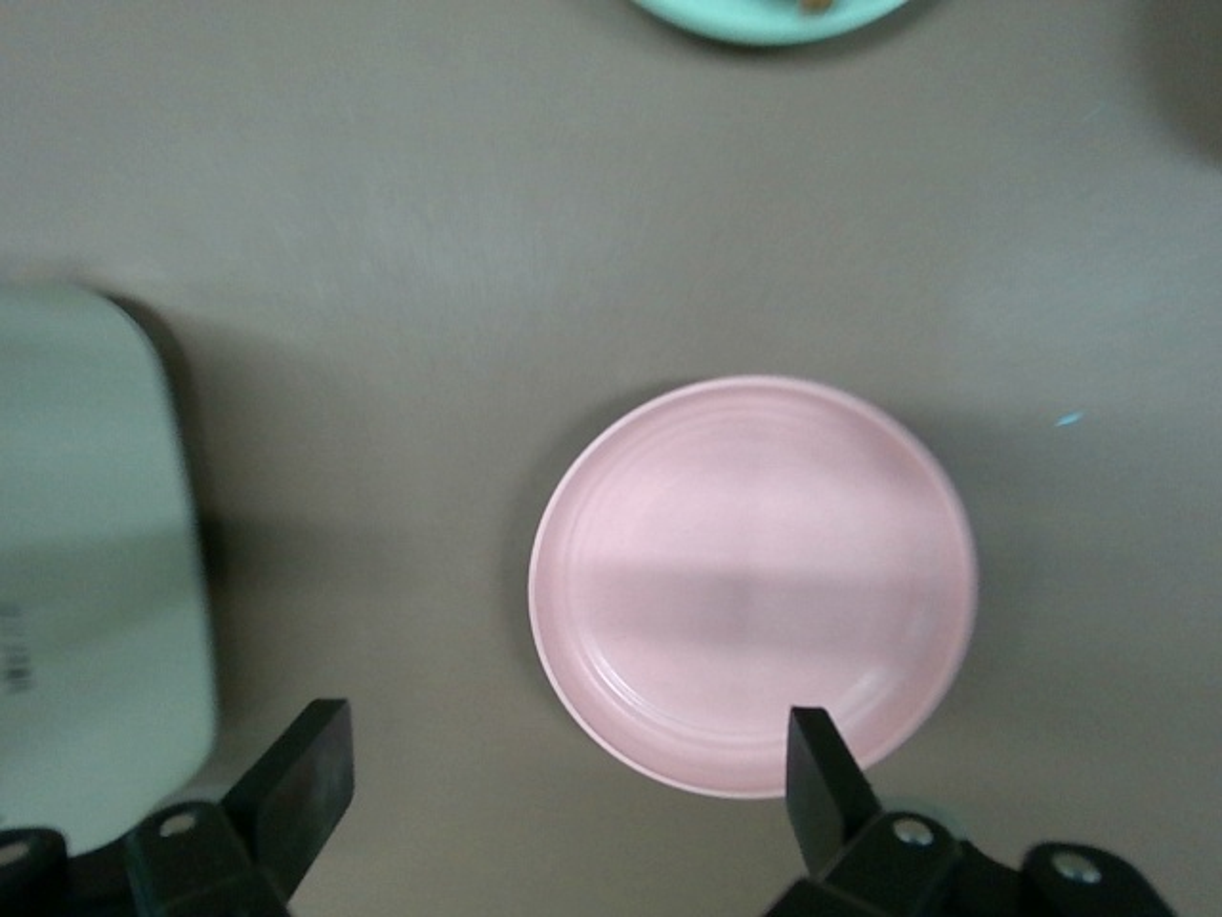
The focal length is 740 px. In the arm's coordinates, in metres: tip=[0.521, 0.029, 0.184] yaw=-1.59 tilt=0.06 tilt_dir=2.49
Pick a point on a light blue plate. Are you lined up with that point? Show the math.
Light blue plate: pixel (770, 29)
Spot straight below the gripper: (610, 541)
Error right in the picture ≈ 0.070 m
Error up in the picture ≈ 0.219 m
Picture right, in the arm's axes = (cos(yaw), sin(yaw)) = (cos(-1.59), sin(-1.59)) = (-0.019, -1.000)
Picture up, in the arm's axes = (-sin(yaw), cos(yaw)) = (1.000, -0.019)
Move = error right * picture right + error up * picture up = 0.070 * (-0.019, -1.000) + 0.219 * (1.000, -0.019) = (0.218, -0.074) m
New position = tip + move = (0.521, 0.029) + (0.218, -0.074) = (0.739, -0.045) m
Length of the move = sqrt(0.218^2 + (-0.074)^2) = 0.230 m
Lined up (within 0.02 m)? 0.230 >= 0.02, so no
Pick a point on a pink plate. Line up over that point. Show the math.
Pink plate: pixel (753, 553)
Spot straight below the gripper: (610, 541)
Error right in the picture ≈ 0.067 m
Error up in the picture ≈ -0.007 m
Picture right, in the arm's axes = (cos(yaw), sin(yaw)) = (cos(-1.59), sin(-1.59)) = (-0.019, -1.000)
Picture up, in the arm's axes = (-sin(yaw), cos(yaw)) = (1.000, -0.019)
Move = error right * picture right + error up * picture up = 0.067 * (-0.019, -1.000) + (-0.007) * (1.000, -0.019) = (-0.008, -0.067) m
New position = tip + move = (0.521, 0.029) + (-0.008, -0.067) = (0.513, -0.038) m
Length of the move = sqrt((-0.008)^2 + (-0.067)^2) = 0.067 m
Lined up before moving (within 0.02 m)? 0.067 >= 0.02, so no
